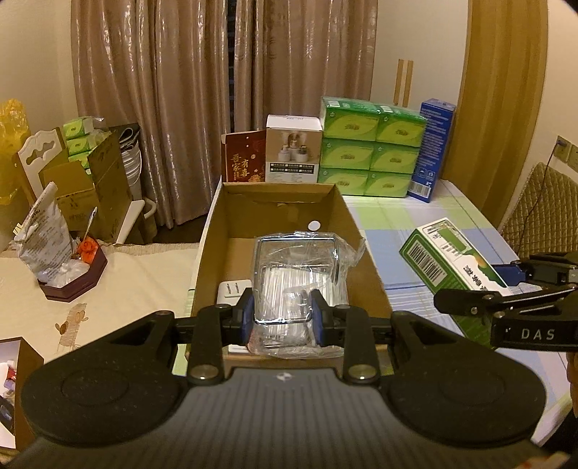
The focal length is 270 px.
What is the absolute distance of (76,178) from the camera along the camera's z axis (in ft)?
2.594

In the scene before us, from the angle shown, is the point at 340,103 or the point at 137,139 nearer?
the point at 340,103

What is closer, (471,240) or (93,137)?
(471,240)

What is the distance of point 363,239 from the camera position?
1.169 ft

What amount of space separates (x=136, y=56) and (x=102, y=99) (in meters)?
0.400

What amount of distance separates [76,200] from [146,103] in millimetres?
762

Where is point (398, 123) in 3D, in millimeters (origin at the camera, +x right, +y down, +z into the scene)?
(283, -258, 583)

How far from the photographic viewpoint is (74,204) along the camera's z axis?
83.4 cm

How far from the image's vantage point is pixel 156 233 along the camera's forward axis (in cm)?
169.4

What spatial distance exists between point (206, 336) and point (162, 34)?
163.2cm

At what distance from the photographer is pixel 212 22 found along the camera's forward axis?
43.86 inches

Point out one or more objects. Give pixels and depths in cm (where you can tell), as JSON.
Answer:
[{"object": "plug adapter", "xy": [231, 290], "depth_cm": 39.5}, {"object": "carton", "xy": [293, 148], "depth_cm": 62.7}, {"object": "desk", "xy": [415, 224]}, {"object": "tissue packs", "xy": [369, 147], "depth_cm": 62.8}, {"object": "wrapped packet", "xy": [300, 274], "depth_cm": 15.5}, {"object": "cardboard box", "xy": [241, 255], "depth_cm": 51.4}]

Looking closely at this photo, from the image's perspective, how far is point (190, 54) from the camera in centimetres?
122.4

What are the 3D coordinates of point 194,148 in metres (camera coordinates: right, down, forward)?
(-0.561, -0.511, 1.590)

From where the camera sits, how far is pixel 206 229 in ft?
1.178

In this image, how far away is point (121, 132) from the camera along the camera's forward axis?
1.203m

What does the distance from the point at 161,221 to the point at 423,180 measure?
161.6 centimetres
